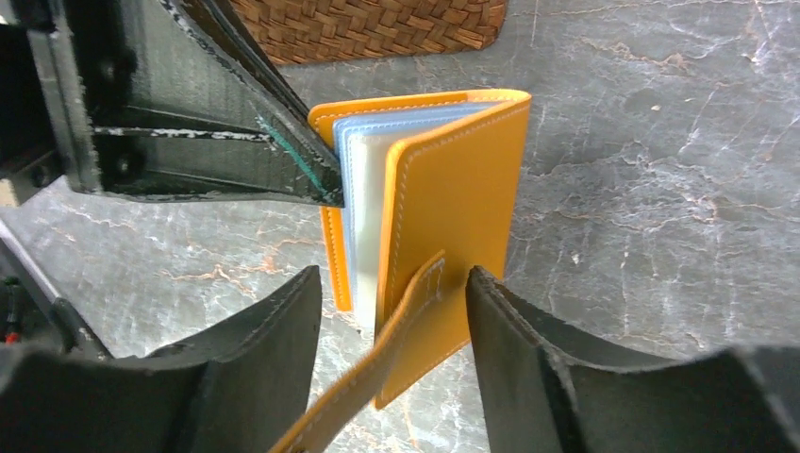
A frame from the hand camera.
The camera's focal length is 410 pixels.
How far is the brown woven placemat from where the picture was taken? 23.2 cm
